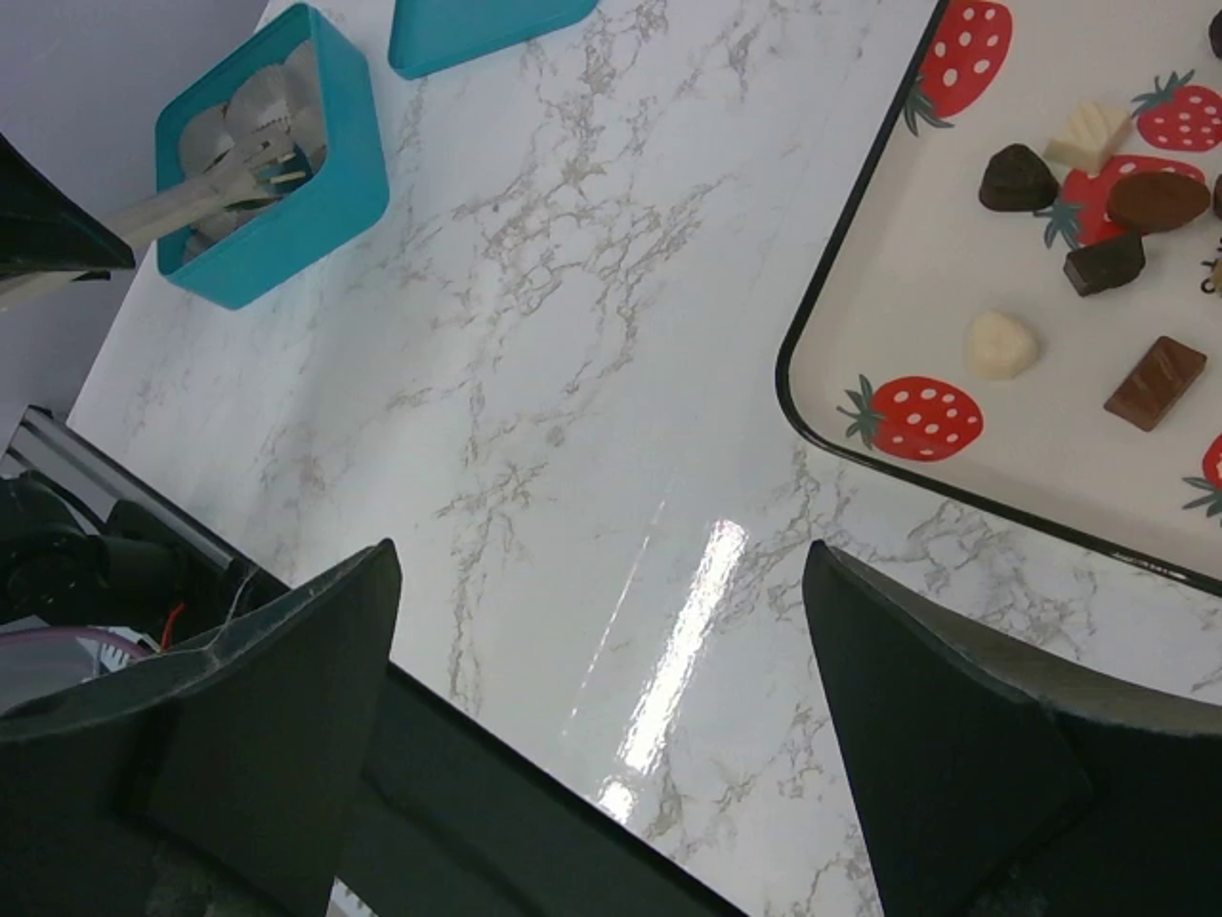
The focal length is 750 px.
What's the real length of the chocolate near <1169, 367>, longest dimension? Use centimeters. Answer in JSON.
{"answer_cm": 3.6}
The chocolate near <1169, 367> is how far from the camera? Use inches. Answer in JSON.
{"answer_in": 11.9}
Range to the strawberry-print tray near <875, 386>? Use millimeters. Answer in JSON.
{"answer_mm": 366}
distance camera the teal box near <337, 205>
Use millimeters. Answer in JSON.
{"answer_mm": 535}
